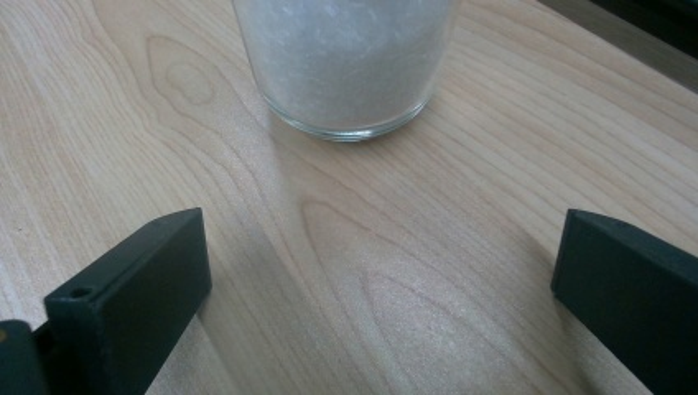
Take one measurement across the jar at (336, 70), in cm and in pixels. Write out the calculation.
Physical size ≈ 4.6 cm
Edge pixels: (252, 70), (437, 70)
Apparent size = 437 - 252 = 185 px
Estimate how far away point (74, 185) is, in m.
0.101
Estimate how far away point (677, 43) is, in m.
0.122
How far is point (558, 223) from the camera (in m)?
0.095
